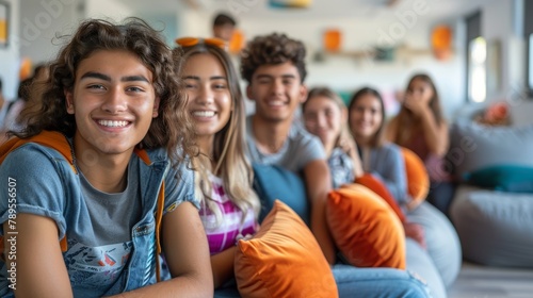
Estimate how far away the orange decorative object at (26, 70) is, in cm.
693.4
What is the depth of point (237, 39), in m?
8.023
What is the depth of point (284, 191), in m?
2.016
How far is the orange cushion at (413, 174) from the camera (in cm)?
342.4
